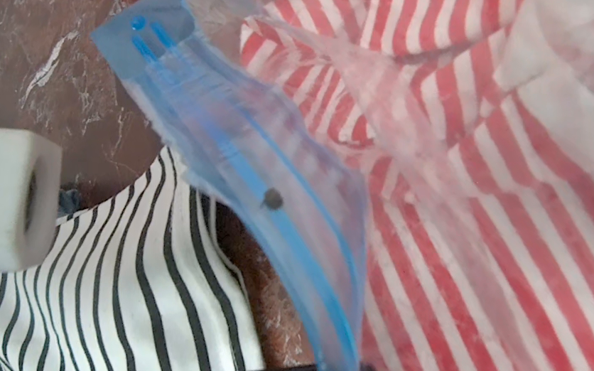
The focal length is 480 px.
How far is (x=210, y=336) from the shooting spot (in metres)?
0.240

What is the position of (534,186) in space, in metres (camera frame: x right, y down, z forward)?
(0.071, 0.000, 0.137)

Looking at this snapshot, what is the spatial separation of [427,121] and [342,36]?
45 millimetres

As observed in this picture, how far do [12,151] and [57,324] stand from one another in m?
0.214

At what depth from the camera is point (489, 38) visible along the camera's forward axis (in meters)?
0.140

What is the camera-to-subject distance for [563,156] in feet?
0.426

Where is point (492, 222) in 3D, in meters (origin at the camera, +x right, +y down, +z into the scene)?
(0.061, 0.010, 0.146)

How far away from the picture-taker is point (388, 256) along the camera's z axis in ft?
0.543

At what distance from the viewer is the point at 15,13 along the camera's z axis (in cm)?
48.7

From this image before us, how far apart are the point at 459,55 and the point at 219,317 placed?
0.522ft

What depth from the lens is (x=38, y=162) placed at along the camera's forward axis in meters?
0.124

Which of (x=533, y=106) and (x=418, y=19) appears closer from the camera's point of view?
(x=533, y=106)

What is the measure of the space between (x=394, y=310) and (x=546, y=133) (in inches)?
2.88

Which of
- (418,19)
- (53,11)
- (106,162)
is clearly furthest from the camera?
(53,11)

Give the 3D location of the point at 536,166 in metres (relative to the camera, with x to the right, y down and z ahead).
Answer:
(0.071, -0.005, 0.135)

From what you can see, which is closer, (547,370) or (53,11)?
(547,370)

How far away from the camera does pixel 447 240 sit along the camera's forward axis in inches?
6.08

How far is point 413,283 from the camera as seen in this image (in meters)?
0.161

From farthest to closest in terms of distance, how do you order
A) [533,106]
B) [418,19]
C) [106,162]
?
1. [106,162]
2. [418,19]
3. [533,106]

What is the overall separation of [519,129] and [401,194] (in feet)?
0.143

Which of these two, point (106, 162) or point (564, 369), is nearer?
point (564, 369)

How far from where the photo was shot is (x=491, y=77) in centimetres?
14.0
